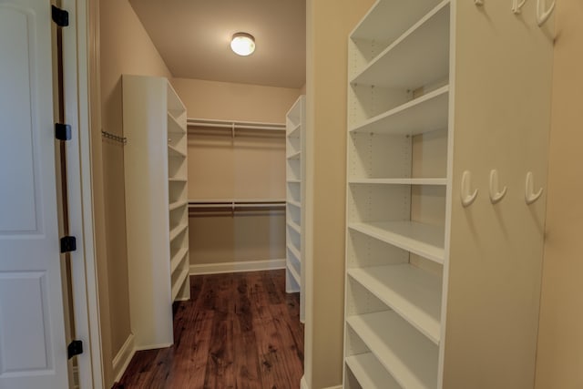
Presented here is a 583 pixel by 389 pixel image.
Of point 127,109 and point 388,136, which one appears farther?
point 127,109

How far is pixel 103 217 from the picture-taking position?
1.47m

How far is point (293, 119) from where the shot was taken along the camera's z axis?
8.97 feet

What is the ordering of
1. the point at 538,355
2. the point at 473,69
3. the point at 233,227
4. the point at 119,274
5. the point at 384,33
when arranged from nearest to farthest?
the point at 473,69 < the point at 538,355 < the point at 384,33 < the point at 119,274 < the point at 233,227

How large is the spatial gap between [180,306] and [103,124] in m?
1.89

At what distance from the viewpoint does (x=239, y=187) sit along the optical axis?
3443 mm

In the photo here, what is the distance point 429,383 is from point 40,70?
2309 millimetres

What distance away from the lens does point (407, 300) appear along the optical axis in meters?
1.02

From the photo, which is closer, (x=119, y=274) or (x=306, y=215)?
(x=306, y=215)

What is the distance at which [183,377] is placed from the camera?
5.32 ft

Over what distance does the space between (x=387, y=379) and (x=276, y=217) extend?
254 cm

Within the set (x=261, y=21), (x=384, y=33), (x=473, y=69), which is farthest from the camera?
(x=261, y=21)

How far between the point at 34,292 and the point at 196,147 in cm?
226

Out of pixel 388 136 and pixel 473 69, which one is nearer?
pixel 473 69

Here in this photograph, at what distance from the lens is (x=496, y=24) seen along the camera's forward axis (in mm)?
738

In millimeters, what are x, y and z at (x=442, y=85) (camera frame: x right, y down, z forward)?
(723, -524, 1171)

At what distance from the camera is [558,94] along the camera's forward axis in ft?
2.60

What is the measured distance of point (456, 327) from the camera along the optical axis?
759 millimetres

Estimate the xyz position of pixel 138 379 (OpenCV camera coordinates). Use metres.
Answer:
(-1.01, 1.22, 1.62)

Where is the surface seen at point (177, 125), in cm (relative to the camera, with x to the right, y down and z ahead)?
(-112, -68, 240)

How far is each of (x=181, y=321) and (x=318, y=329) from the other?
60.1 inches

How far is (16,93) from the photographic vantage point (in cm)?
127

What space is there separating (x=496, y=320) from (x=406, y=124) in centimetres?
84
